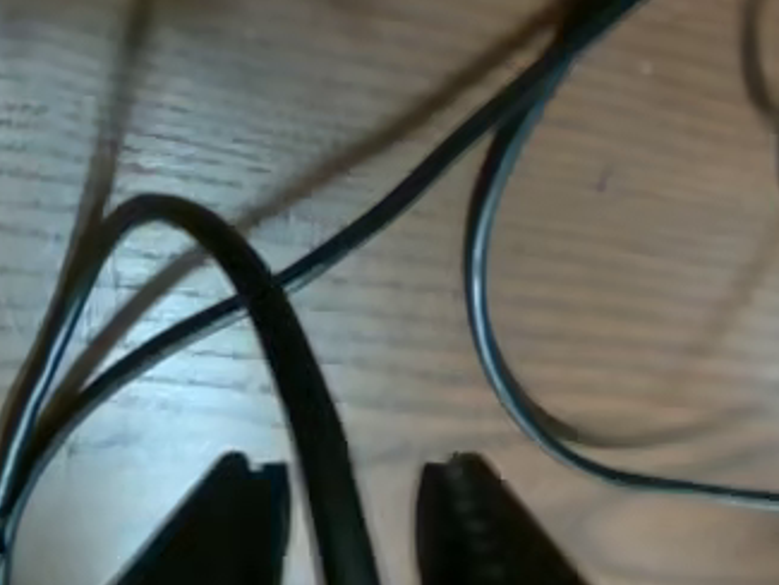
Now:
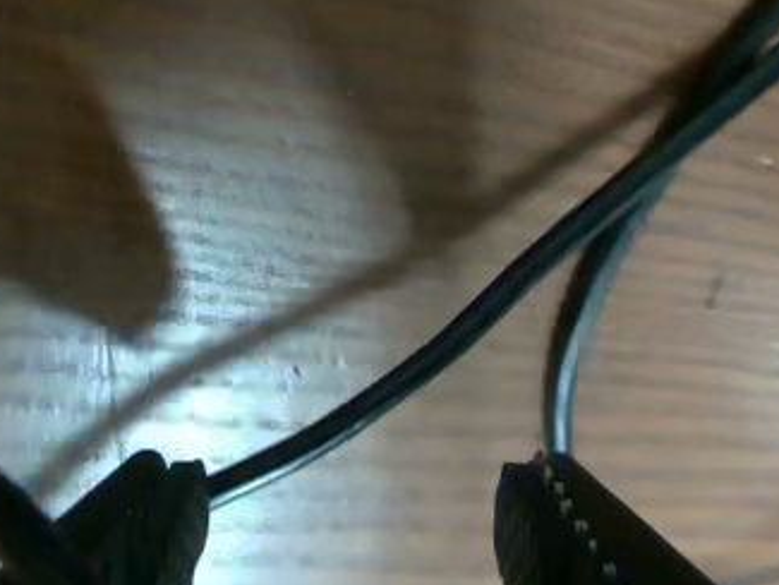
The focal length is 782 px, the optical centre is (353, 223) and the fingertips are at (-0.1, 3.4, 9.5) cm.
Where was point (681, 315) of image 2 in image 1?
[576, 198]
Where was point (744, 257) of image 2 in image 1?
[629, 151]
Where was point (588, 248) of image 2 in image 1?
[499, 131]
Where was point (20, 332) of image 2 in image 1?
[39, 175]
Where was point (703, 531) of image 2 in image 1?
[602, 390]
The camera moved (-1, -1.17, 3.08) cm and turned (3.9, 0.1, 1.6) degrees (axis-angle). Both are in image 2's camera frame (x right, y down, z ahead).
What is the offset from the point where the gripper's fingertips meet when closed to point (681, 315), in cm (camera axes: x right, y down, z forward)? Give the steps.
Same point in image 1: (576, 198)
Lens distortion: small
With the camera's turn undone = (576, 198) rotated by (-3.9, -0.1, -1.6) degrees = (574, 245)
Disparity in x = 574 − 681 = -107 px
Pixels from centre = 574 − 353 = 221 px
Depth = (focal length × move right − pixels from centre × move ahead) ÷ disparity = (782 × (-1) − 221 × 3.08) ÷ (-107) = (-782 − 680.68) ÷ (-107) = -1462.68 ÷ (-107) = 13.7 cm
Right of the camera = (x − centre x) × depth ÷ focal length = (681 − 353) × 13.7 ÷ 782 = 5.7 cm
Down from the camera = (y − centre y) × depth ÷ focal length = (315 − 223) × 13.7 ÷ 782 = 1.6 cm
Offset = (right, down, depth) − fingertips = (5.7, 1.6, 13.7) − (-0.1, 3.4, 9.5) = (5.8, -1.8, 4.2) cm
Between the fingers? no
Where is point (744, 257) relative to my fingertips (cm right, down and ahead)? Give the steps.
Same point in image 1: (629, 151)
Lens distortion: small
With the camera's turn undone = (629, 151) rotated by (-3.9, -0.1, -1.6) degrees = (625, 197)
Disparity in x = 625 − 744 = -119 px
Pixels from centre = 625 − 353 = 272 px
Depth = (focal length × move right − pixels from centre × move ahead) ÷ disparity = (782 × (-1) − 272 × 3.08) ÷ (-119) = (-782 − 837.76) ÷ (-119) = -1619.76 ÷ (-119) = 13.6 cm
Right of the camera = (x − centre x) × depth ÷ focal length = (744 − 353) × 13.6 ÷ 782 = 6.8 cm
Down from the camera = (y − centre y) × depth ÷ focal length = (257 − 223) × 13.6 ÷ 782 = 0.6 cm
Offset = (right, down, depth) − fingertips = (6.8, 0.6, 13.6) − (-0.1, 3.4, 9.5) = (6.9, -2.8, 4.1) cm
Between the fingers? no
